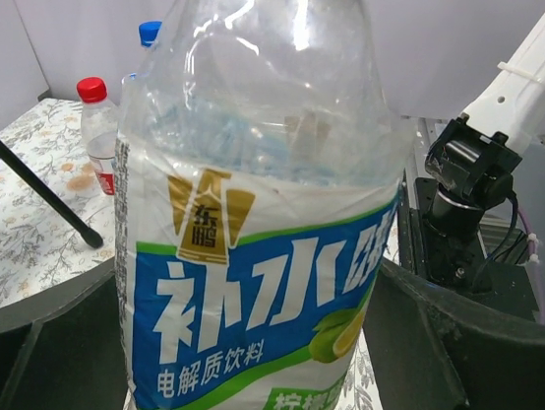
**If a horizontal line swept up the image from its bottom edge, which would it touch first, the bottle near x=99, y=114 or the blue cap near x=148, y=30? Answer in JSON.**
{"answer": "the bottle"}

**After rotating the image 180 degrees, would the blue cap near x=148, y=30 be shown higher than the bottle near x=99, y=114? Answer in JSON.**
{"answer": "no"}

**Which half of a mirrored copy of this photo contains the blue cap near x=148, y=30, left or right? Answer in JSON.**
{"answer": "right"}

